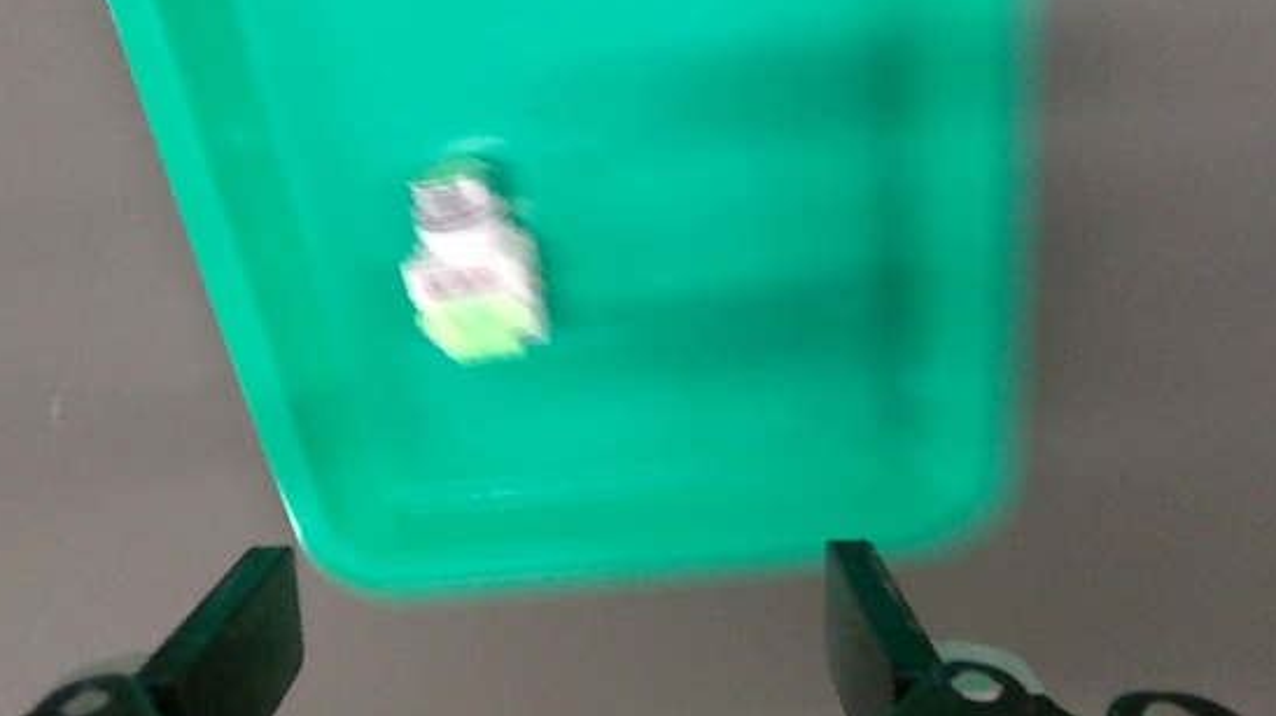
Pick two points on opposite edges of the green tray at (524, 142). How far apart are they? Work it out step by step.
Actual size: about 26.3 cm
Opposite edges: (157, 142), (1025, 142)
Apparent size = 1025 - 157 = 868 px
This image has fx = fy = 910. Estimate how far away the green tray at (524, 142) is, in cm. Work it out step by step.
Distance from the camera = focal length * actual size / apparent size = 910 * 26.3 / 868 = 27.6 cm
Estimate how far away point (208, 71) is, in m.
0.28
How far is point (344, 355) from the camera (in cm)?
33.4
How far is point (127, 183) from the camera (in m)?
0.32
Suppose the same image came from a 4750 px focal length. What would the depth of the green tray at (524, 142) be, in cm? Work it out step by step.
Distance from the camera = focal length * actual size / apparent size = 4750 * 26.3 / 868 = 143.9 cm
